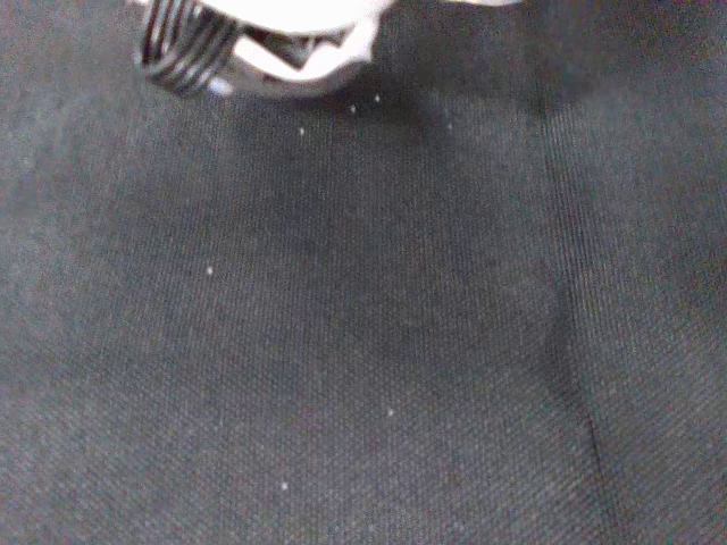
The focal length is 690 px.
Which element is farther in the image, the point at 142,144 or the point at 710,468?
the point at 142,144

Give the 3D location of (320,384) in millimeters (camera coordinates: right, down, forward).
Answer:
(-7, 16, 102)

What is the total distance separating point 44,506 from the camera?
9.6 cm

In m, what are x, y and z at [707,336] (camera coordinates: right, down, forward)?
(0.050, 0.009, 0.102)

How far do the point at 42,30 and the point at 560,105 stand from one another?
0.330 feet

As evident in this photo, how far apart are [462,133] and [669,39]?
0.044 meters

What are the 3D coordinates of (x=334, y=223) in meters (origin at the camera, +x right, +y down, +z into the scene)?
(-0.005, -0.008, 0.114)

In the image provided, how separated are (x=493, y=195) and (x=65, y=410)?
74 mm

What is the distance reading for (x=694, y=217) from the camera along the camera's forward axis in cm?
11.1

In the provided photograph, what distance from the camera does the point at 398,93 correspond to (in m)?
0.126

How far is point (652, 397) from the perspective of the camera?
0.323 feet

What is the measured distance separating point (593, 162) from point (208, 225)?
65 mm

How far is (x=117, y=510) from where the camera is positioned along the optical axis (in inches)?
3.74

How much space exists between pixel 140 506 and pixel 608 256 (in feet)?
0.255

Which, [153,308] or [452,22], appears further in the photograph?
[452,22]

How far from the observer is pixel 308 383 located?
0.102 metres

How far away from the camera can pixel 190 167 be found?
0.396ft

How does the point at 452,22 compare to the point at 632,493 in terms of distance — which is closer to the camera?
the point at 632,493

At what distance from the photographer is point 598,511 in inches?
3.61

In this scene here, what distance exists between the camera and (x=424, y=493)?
0.094 m

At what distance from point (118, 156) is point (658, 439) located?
0.321 ft
